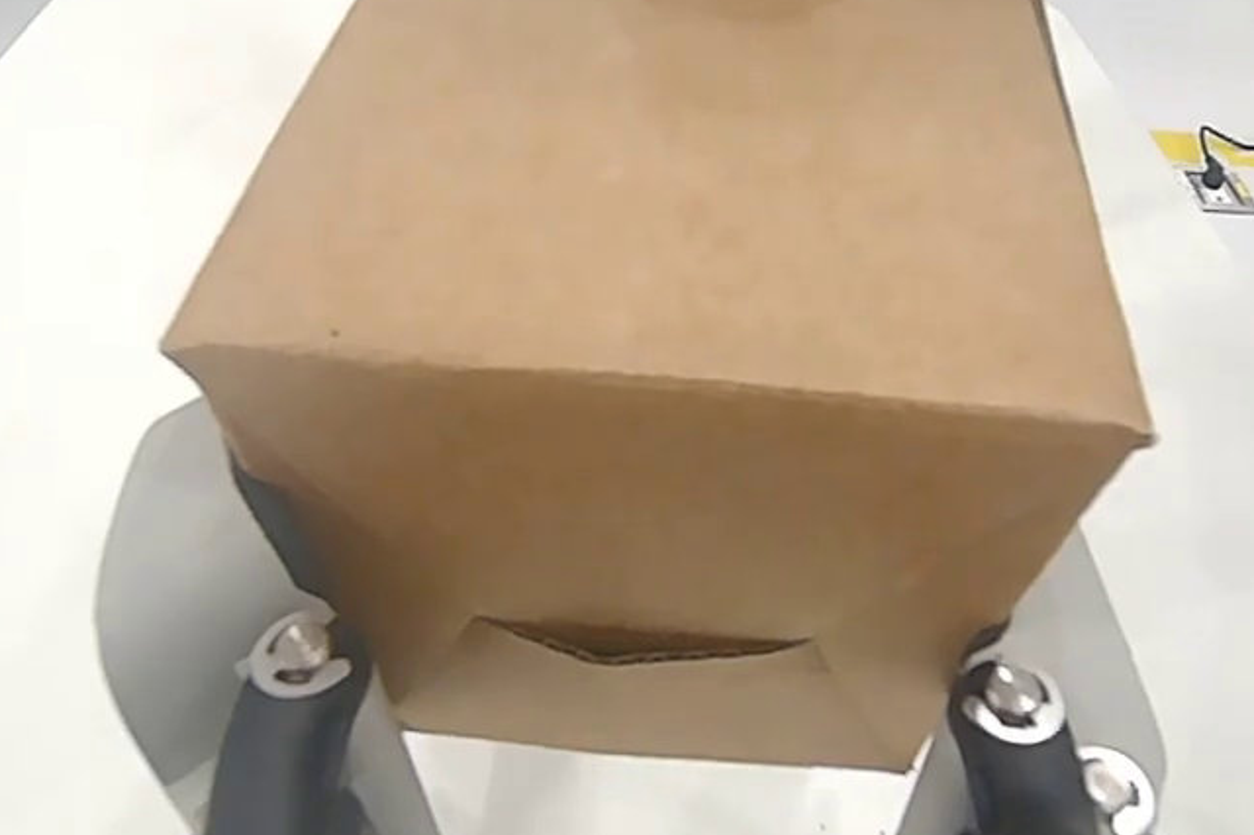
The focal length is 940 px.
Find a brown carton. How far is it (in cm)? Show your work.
Position in the image: (661, 322)
Edges: (185, 307), (1133, 365)
Apparent span = sqrt((1133 - 185)^2 + (365 - 307)^2) = 950 px
Real span: about 8.0 cm
Depth = focal length * real span / apparent span = 940 * 8.0 / 950 = 7.9 cm
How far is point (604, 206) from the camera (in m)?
0.09
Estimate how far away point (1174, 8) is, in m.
2.03
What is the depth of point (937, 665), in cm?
10.6
